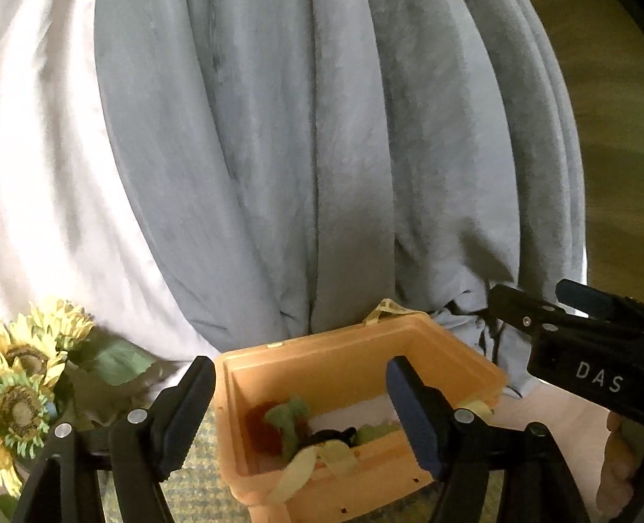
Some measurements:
Is the spot at (499, 98) further back in the scene than the spot at (462, 466)?
Yep

Is the spot at (409, 113) further back in the scene than the spot at (242, 142)?
Yep

Is the spot at (434, 300) further back in the scene than the spot at (355, 201)?
Yep

Could you estimate how far the spot at (494, 167) is from the camera? A rough figure will do. Tell me briefly.
Around 12 in.

Distance between the spot at (499, 98) and the spot at (355, 201) please
A rough figure will do. Tell me briefly.
Close to 10 in.

